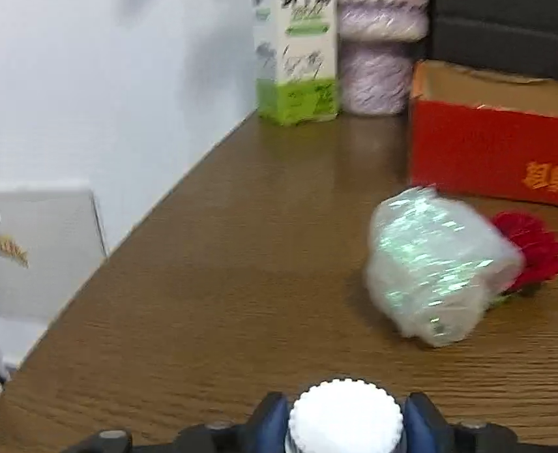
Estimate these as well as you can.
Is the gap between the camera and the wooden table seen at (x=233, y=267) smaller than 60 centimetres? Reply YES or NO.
YES
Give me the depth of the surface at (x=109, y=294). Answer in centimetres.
Approximately 26.1 centimetres
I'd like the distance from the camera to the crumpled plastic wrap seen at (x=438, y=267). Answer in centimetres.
Approximately 18.6 centimetres
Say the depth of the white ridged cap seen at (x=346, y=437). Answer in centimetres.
Approximately 12.8 centimetres
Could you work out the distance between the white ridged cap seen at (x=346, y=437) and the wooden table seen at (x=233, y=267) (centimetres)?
Approximately 16.1 centimetres
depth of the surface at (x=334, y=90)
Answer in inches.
Approximately 21.7 inches
